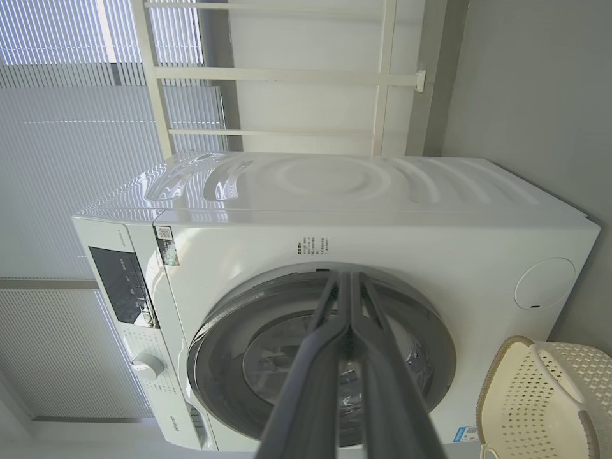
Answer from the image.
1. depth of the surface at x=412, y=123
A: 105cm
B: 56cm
A
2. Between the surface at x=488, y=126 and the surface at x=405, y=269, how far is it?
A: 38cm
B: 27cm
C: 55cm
C
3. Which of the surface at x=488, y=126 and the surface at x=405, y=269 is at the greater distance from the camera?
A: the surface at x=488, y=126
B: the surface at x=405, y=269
A
